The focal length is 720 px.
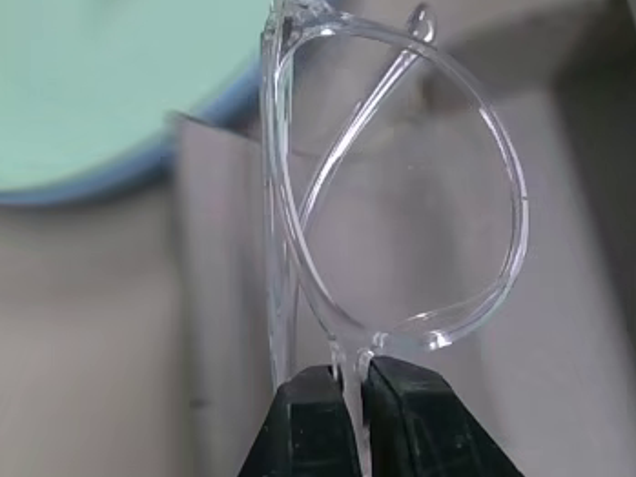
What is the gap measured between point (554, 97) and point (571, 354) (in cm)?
5.9

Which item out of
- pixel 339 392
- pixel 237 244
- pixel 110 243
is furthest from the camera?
pixel 110 243

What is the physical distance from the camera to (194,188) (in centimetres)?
14.6

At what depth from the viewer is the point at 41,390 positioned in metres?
0.197

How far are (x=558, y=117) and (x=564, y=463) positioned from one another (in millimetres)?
76

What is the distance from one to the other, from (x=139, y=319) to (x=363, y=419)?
116mm

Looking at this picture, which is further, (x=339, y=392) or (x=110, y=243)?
(x=110, y=243)

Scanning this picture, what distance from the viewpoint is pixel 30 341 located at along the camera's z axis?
204 mm

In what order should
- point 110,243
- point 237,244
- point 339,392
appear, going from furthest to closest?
1. point 110,243
2. point 237,244
3. point 339,392

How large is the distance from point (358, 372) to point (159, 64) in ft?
0.492

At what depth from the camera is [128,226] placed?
0.669ft

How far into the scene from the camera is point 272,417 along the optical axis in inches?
3.13

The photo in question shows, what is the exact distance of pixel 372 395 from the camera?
3.48 inches

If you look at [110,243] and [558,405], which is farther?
[110,243]

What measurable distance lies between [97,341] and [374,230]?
83 mm

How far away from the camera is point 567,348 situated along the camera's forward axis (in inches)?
5.88

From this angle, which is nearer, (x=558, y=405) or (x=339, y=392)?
(x=339, y=392)

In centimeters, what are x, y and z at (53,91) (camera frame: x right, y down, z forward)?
(-8.6, -4.8, 23.6)

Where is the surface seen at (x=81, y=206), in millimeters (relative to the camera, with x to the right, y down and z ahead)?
(-71, -9, 213)

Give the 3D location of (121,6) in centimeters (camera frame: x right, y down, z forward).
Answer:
(-6.4, -7.6, 23.9)

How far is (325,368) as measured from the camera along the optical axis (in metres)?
0.093

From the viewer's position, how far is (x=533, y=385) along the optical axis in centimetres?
14.9

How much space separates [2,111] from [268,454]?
0.205m
